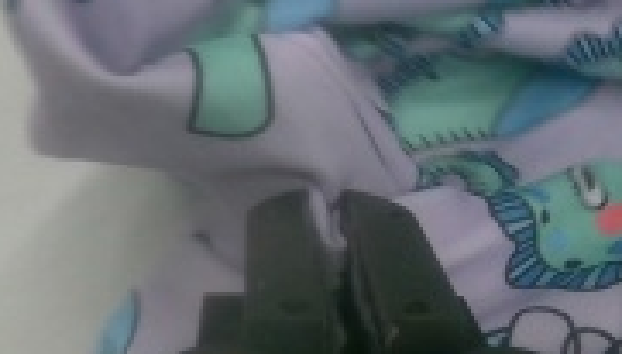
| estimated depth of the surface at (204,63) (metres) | 0.11 |
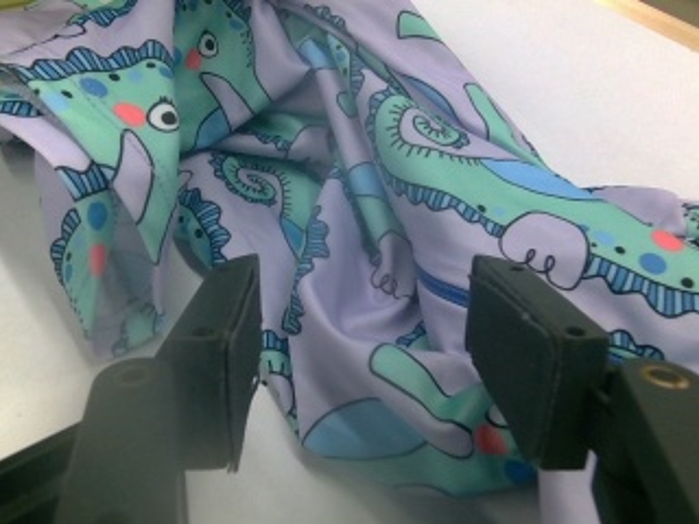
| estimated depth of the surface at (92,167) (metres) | 0.10 |
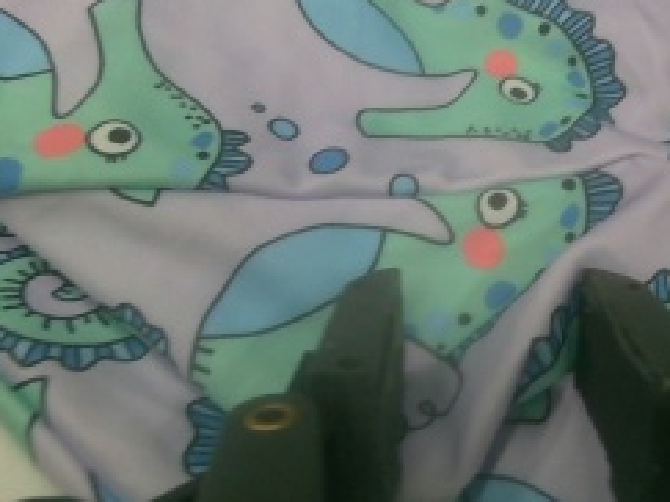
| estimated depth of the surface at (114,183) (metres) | 0.10 |
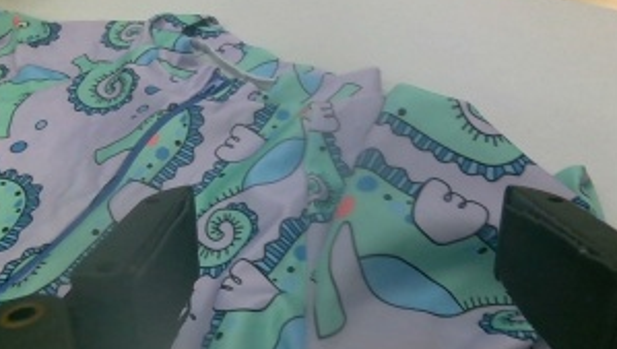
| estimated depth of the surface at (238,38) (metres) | 0.29 |
